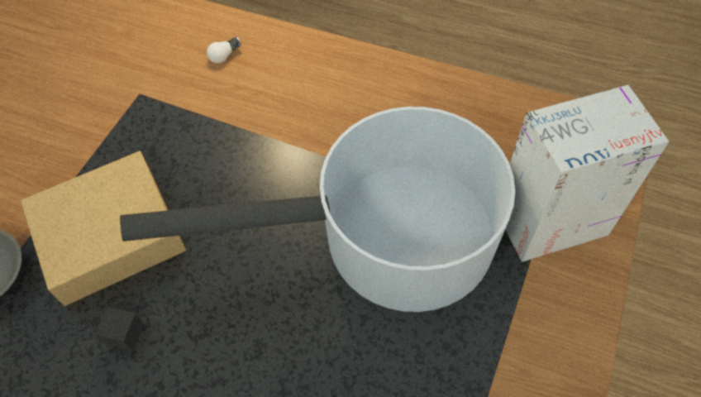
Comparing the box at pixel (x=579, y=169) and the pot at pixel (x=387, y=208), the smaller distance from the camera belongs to the box.
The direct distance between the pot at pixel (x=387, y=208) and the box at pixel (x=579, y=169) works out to 21 centimeters.
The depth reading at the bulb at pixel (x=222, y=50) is 77 centimeters.
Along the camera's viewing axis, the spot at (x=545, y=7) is 213 centimeters out.
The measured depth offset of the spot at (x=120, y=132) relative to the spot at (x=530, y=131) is 19 centimeters.
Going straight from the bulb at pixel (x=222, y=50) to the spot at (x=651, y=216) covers 135 centimeters.
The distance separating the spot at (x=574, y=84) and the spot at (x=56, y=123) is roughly 159 centimeters.
